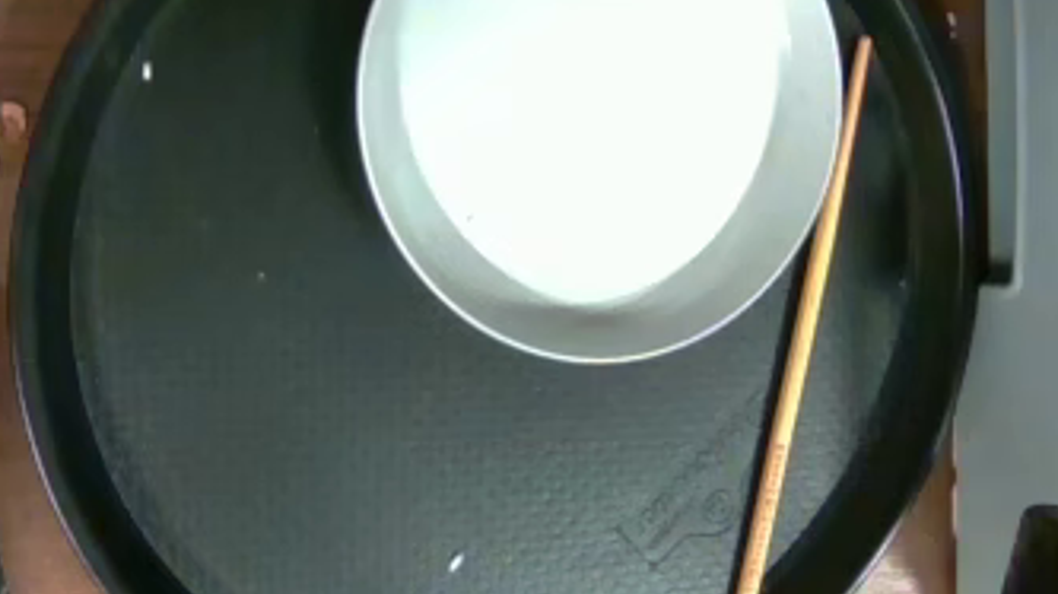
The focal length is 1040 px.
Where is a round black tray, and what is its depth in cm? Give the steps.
Position in the image: (401, 519)
Endpoints: (14, 266), (976, 266)
Apparent size = 976 - 14 = 962 px
Real size ≈ 36.0 cm
Depth = focal length · real size / apparent size = 1040 · 36.0 / 962 = 38.9 cm
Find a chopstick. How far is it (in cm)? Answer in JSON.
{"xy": [862, 61], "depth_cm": 41.4}
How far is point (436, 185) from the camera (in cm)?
36.3
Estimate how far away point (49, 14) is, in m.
0.323
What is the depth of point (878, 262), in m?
0.430
